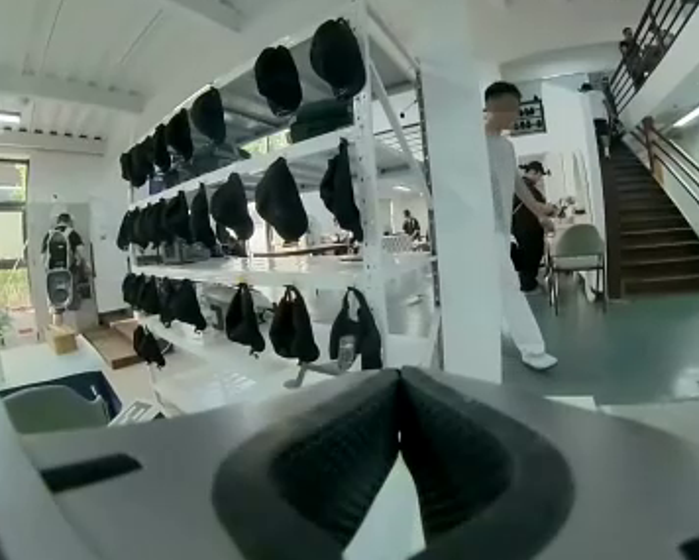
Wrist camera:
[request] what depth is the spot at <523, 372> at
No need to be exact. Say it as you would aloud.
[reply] one hundred fifty-seven centimetres
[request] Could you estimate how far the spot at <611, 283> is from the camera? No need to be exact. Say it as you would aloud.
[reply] two hundred nine centimetres
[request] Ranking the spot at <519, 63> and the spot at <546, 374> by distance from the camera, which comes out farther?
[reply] the spot at <519, 63>
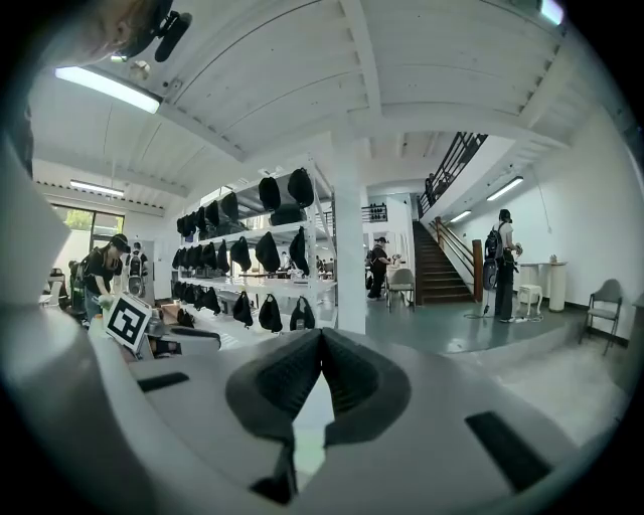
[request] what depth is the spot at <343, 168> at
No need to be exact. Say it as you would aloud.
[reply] one hundred thirty-one centimetres
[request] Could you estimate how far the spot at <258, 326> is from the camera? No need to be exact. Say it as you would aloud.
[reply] one hundred nine centimetres
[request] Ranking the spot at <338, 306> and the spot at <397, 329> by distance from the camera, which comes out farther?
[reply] the spot at <397, 329>
